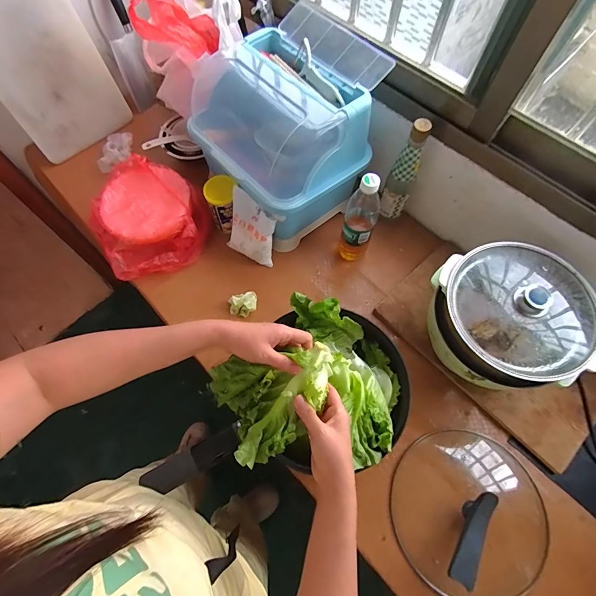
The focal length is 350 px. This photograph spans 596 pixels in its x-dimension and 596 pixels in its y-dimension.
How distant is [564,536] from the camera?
611 millimetres

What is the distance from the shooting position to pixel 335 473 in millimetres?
395

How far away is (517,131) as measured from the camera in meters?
0.62

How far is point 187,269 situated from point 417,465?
630 mm

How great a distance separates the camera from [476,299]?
665 millimetres

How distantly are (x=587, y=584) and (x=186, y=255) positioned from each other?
0.96 metres

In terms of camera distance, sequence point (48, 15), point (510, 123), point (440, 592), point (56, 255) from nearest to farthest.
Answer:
point (440, 592), point (510, 123), point (48, 15), point (56, 255)

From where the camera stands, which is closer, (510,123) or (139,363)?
(139,363)

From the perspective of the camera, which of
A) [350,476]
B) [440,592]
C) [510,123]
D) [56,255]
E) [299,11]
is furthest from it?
[56,255]

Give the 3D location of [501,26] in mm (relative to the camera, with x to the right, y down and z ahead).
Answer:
(306, -408, 542)

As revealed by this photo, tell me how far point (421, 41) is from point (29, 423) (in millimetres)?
963

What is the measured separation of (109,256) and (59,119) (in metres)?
0.47

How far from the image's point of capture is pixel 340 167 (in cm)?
69.5

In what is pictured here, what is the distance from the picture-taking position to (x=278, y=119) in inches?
29.88

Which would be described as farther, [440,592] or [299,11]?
[299,11]

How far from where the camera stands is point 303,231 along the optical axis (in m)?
0.82

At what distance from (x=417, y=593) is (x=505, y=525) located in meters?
0.21

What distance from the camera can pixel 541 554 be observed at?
58.7cm

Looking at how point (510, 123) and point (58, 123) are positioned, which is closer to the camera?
point (510, 123)

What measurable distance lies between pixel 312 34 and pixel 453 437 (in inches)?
32.83

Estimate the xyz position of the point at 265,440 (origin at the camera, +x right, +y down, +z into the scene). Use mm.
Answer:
(-41, 180, 431)

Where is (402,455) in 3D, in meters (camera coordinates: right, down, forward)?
(0.193, 0.293, 0.643)

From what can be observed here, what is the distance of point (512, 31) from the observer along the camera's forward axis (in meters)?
0.52
